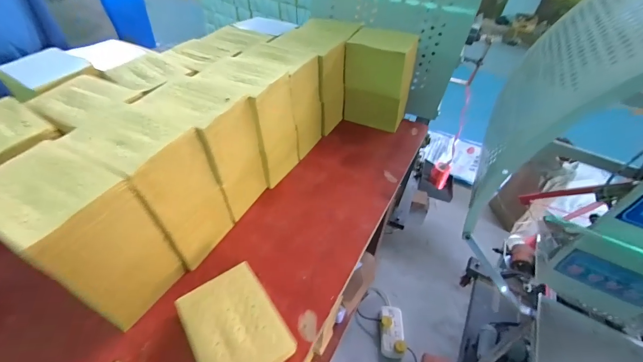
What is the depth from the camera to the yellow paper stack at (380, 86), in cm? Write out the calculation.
Edge pixels: (380, 29), (380, 130)
Physical size parallel to the image plane ≈ 28.4 cm
Size in the image = 130 - 29 = 101 px
Focal length ≈ 290 px
Distance from the camera = focal length · physical size / size in the image = 290 · 28.4 / 101 = 81.5 cm
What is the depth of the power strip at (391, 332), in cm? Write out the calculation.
Edge pixels: (393, 306), (394, 359)
Physical size parallel to the image plane ≈ 23.2 cm
Size in the image = √((394 - 393)² + (359 - 306)²) = 53 px
Distance from the camera = focal length · physical size / size in the image = 290 · 23.2 / 53 = 126.9 cm
